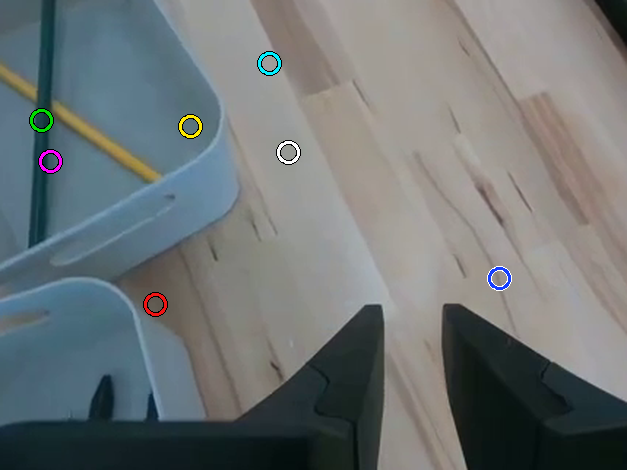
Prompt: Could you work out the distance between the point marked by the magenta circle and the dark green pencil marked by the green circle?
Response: 26 mm.

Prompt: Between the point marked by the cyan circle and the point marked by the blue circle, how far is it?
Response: 200 mm.

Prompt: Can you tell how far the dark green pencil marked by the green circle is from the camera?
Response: 303 mm.

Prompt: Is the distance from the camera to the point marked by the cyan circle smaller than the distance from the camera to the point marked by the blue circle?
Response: No.

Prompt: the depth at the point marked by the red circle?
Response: 273 mm.

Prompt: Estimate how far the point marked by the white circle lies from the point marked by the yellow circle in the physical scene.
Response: 62 mm.

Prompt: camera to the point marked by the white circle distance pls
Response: 296 mm.

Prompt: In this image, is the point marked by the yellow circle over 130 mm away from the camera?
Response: Yes.

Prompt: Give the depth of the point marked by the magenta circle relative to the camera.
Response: 300 mm.

